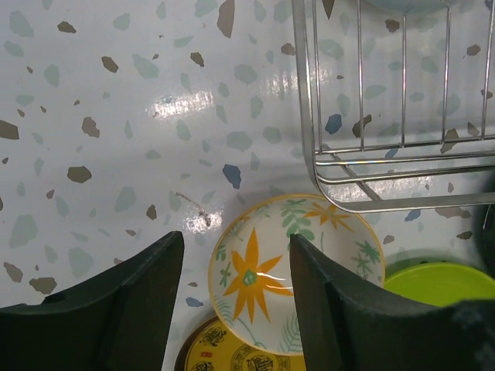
Operator: How far is the floral bowl at (250, 282) from where the fingertips are, in inches? Roughly is fine.
Robot: 4
